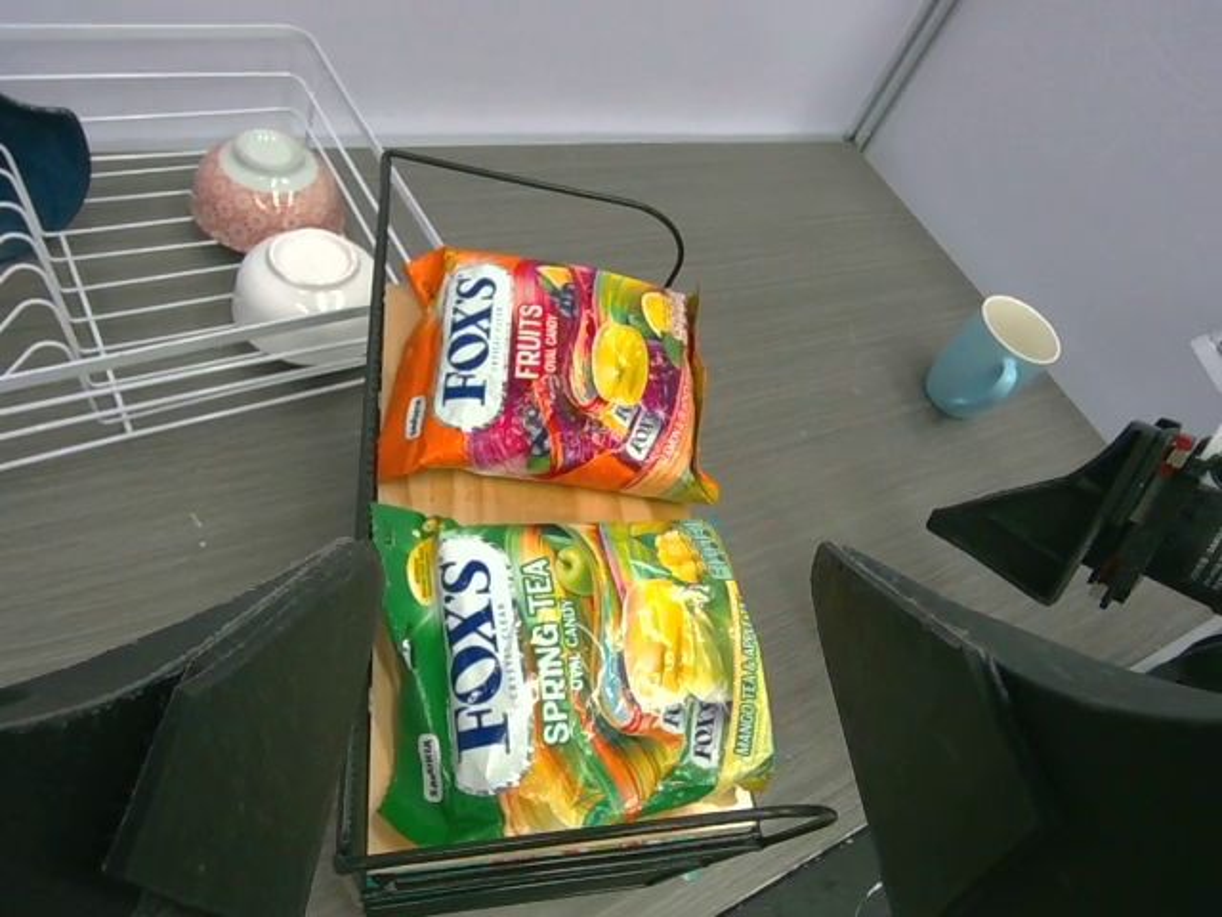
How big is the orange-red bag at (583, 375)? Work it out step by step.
Physical size ≈ 15.1 cm
Opposite edges: (401, 363), (702, 384)
Size in pixels = sqrt((702 - 401)^2 + (384 - 363)^2) = 302 px
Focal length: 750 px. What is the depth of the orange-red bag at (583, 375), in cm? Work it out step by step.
Depth = focal length * physical size / size in pixels = 750 * 15.1 / 302 = 37.5 cm
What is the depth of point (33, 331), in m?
0.486
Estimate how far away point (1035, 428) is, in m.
0.776
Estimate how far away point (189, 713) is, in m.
0.080
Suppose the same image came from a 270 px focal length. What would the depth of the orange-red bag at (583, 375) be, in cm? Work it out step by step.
Depth = focal length * physical size / size in pixels = 270 * 15.1 / 302 = 13.5 cm
